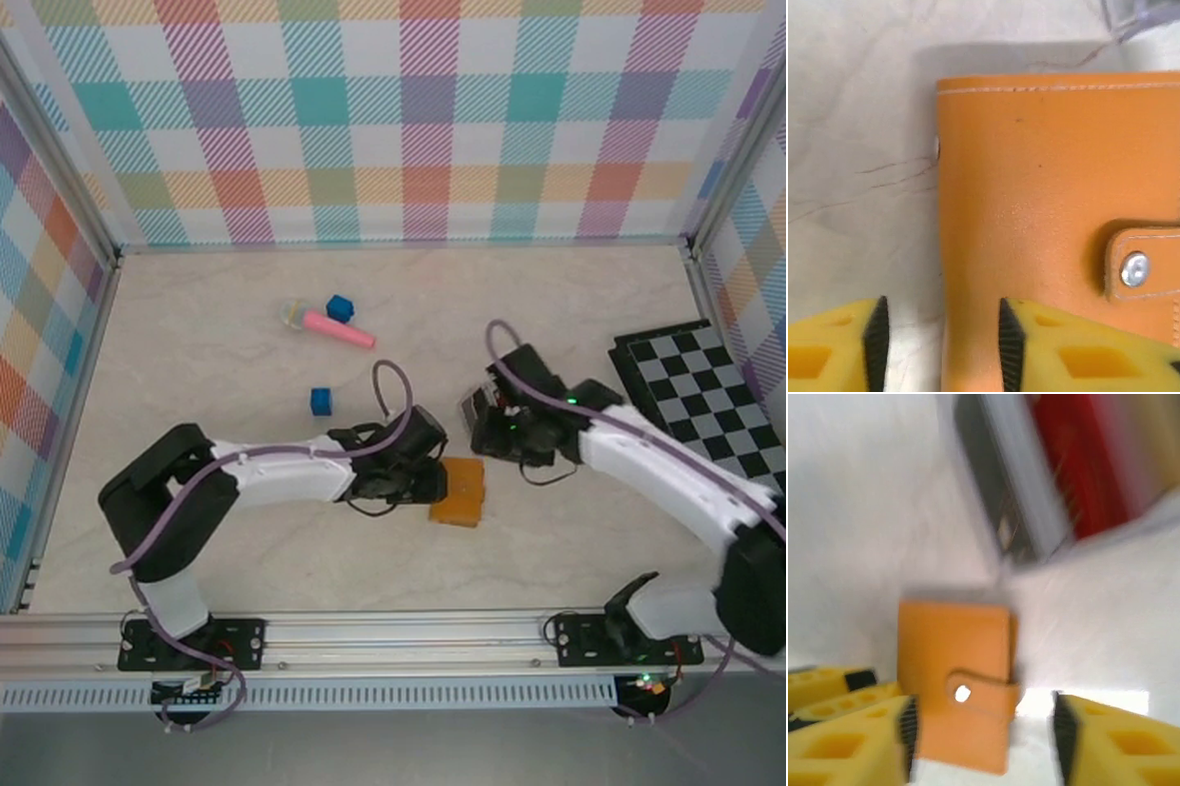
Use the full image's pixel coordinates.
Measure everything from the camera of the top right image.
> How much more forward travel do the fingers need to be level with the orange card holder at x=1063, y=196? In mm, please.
The approach depth from the fingertips to the orange card holder at x=1063, y=196 is about 22 mm.
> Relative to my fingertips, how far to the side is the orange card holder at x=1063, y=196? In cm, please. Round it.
The horizontal offset in the image from the tool tip to the orange card holder at x=1063, y=196 is 3 cm to the right.
